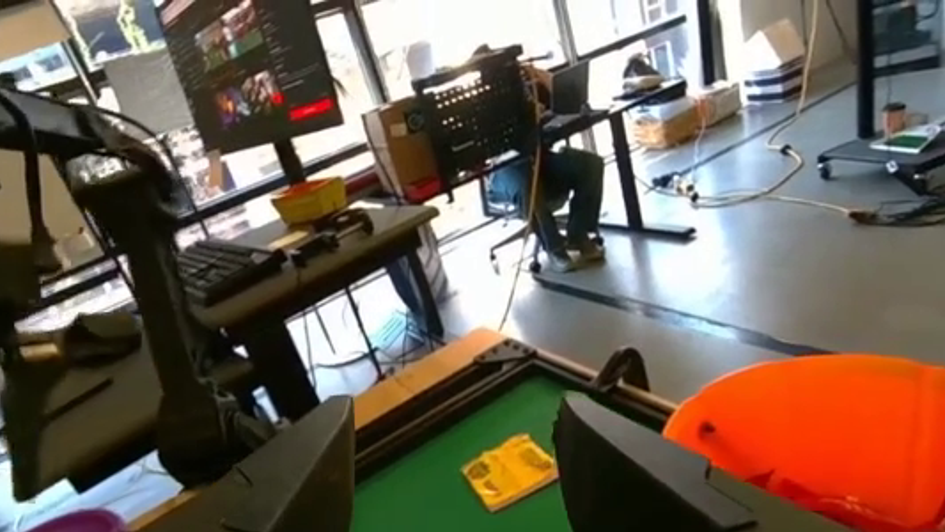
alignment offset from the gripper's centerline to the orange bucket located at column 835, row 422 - 26.3 cm to the right, 13.4 cm down
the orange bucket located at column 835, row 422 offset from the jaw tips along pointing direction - 22.2 cm
